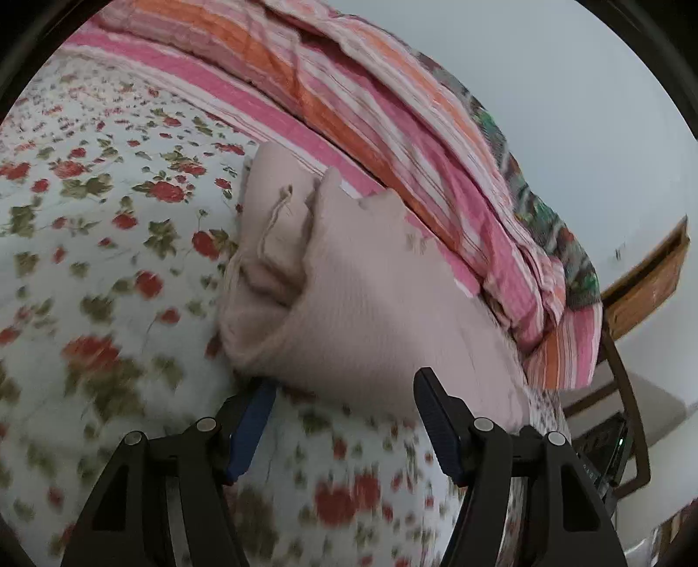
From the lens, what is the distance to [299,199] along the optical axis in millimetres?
165

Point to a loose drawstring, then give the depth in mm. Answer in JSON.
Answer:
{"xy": [274, 217], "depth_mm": 143}

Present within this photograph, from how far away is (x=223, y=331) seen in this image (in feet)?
0.36

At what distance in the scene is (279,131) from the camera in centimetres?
26.9

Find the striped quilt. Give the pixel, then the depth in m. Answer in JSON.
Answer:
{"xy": [349, 122], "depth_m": 0.298}

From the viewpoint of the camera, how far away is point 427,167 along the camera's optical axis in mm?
341

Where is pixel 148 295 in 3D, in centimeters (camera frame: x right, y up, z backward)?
(-8.4, 0.3, -9.2)

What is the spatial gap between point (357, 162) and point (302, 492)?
393 millimetres

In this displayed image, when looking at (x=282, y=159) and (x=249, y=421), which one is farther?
(x=282, y=159)

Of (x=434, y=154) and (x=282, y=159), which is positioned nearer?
(x=282, y=159)

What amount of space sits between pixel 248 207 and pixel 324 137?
250mm

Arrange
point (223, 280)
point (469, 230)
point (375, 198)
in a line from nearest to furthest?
point (223, 280) < point (375, 198) < point (469, 230)

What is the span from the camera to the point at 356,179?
1.090 feet

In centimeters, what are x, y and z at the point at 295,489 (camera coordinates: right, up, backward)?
(-2.0, -7.7, -9.1)

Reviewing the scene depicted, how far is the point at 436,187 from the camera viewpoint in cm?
36.3

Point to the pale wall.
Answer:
(567, 87)

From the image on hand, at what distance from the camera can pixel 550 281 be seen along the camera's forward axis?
0.49 m

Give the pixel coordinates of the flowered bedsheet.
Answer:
(109, 209)

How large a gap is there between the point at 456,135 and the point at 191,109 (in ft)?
1.15

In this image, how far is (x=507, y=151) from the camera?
1.512 ft

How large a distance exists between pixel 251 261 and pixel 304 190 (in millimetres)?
77
